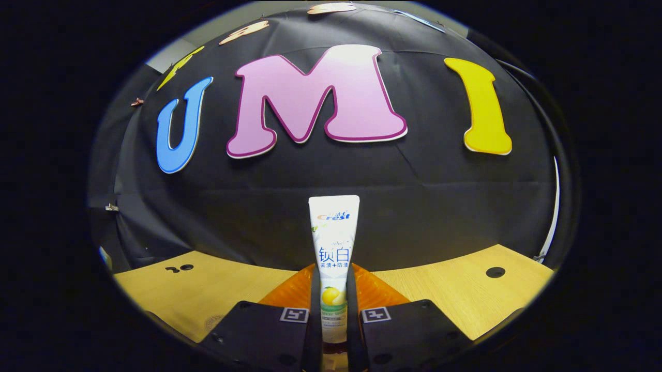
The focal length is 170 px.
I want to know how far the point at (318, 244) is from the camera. I'd say 119 mm.
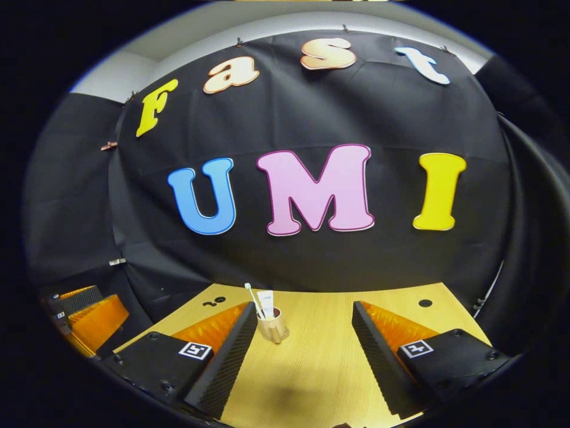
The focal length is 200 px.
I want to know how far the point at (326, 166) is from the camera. I'd say 560 mm.
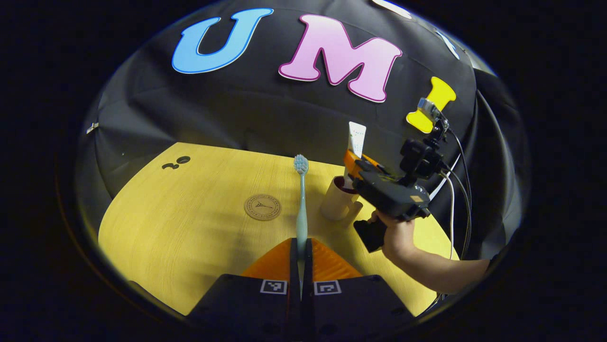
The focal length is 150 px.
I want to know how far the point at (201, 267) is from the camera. I'd say 173 mm.
